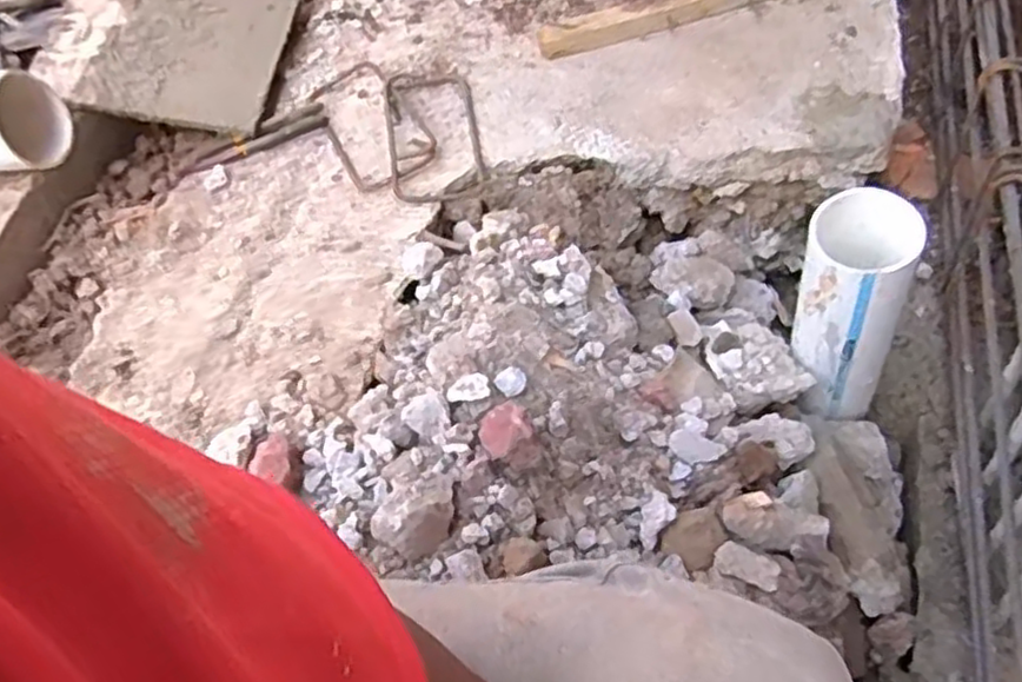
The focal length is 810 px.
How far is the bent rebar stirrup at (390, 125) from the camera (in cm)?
109.5
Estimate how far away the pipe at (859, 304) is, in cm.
92.6
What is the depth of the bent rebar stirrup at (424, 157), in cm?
106.7
